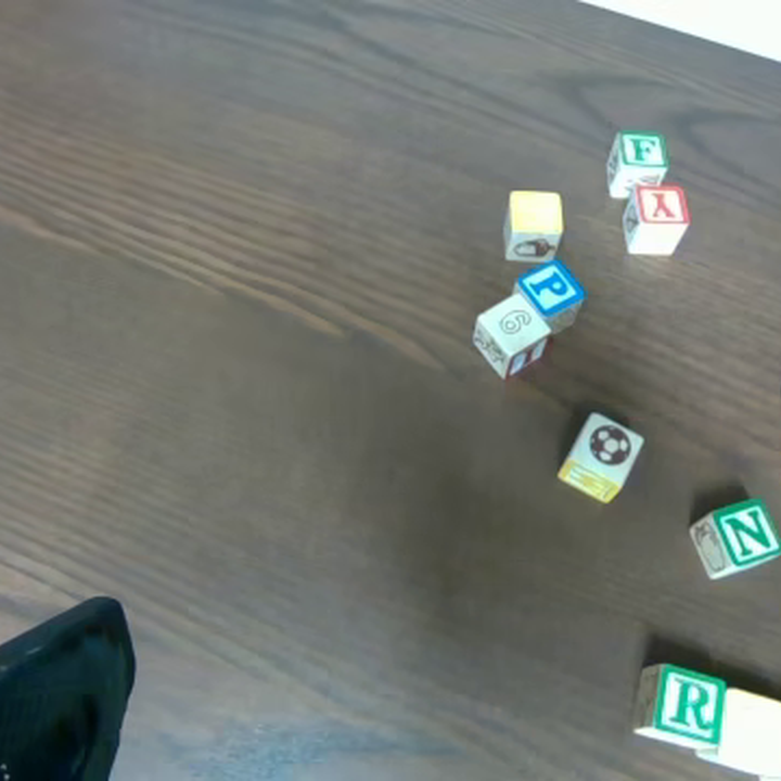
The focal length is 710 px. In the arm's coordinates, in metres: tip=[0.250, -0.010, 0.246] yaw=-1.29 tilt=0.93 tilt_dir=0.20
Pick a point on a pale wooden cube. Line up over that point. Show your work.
Pale wooden cube: at (608, 445)
Going straight down, the gripper lands at: (404, 714)
Offset right in the picture ≈ 0.094 m
Offset up in the picture ≈ 0.125 m
Picture right, in the arm's axes = (cos(yaw), sin(yaw)) = (cos(-1.29), sin(-1.29)) = (0.277, -0.961)
Picture up, in the arm's axes = (-sin(yaw), cos(yaw)) = (0.961, 0.277)
Move = offset right * picture right + offset up * picture up = 0.094 * (0.277, -0.961) + 0.125 * (0.961, 0.277) = (0.146, -0.056) m
Target = tip + move = (0.250, -0.010) + (0.146, -0.056) = (0.396, -0.066) m
Length of the move = sqrt(0.146^2 + (-0.056)^2) = 0.156 m
Lined up to begin with (within 0.02 m)? 0.156 >= 0.02, so no
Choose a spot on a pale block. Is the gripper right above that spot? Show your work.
Pale block: at (513, 328)
Going straight down, the gripper lands at: (404, 714)
Offset right in the picture ≈ 0.046 m
Offset up in the picture ≈ 0.190 m
Picture right, in the arm's axes = (cos(yaw), sin(yaw)) = (cos(-1.29), sin(-1.29)) = (0.277, -0.961)
Picture up, in the arm's axes = (-sin(yaw), cos(yaw)) = (0.961, 0.277)
Move = offset right * picture right + offset up * picture up = 0.046 * (0.277, -0.961) + 0.190 * (0.961, 0.277) = (0.195, 0.008) m
Target = tip + move = (0.250, -0.010) + (0.195, 0.008) = (0.445, -0.002) m
Length of the move = sqrt(0.195^2 + 0.008^2) = 0.195 m
Lined up (within 0.02 m)? 0.195 >= 0.02, so no
